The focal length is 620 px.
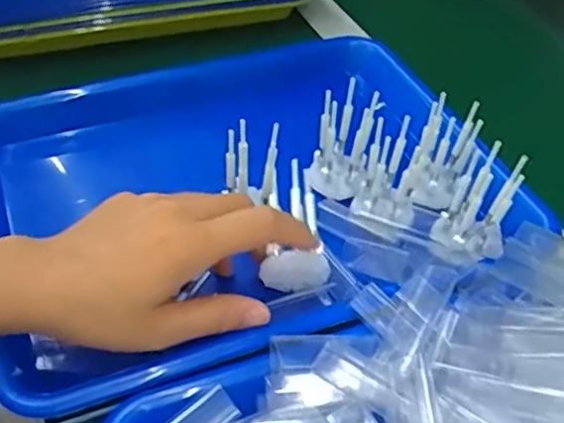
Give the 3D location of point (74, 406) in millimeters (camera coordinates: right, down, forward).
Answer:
(-97, 92, 280)

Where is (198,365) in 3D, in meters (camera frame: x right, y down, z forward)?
(-0.041, 0.075, 0.299)

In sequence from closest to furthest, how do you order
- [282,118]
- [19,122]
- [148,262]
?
[148,262] → [19,122] → [282,118]

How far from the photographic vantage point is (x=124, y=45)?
0.526 metres

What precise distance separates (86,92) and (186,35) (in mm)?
144

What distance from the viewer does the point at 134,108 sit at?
1.481ft

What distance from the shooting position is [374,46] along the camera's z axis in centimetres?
52.2

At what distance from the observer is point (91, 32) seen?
0.494m

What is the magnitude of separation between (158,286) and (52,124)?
0.670 ft

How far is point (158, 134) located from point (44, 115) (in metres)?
0.088

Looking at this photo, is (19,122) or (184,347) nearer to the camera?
(184,347)

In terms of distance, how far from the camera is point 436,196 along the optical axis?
16.59 inches

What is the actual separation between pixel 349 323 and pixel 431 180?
132mm

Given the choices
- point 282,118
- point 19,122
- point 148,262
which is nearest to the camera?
point 148,262

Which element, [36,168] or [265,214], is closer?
[265,214]

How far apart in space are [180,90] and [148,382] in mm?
244

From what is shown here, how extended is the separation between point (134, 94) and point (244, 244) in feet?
0.656

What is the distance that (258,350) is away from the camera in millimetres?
308

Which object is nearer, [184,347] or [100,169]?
[184,347]

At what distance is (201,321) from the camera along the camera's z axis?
0.300 m

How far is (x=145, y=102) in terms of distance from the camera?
45.3 centimetres

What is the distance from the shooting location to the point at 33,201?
0.451m

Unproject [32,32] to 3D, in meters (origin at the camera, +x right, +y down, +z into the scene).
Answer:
(-0.193, -0.139, 0.466)
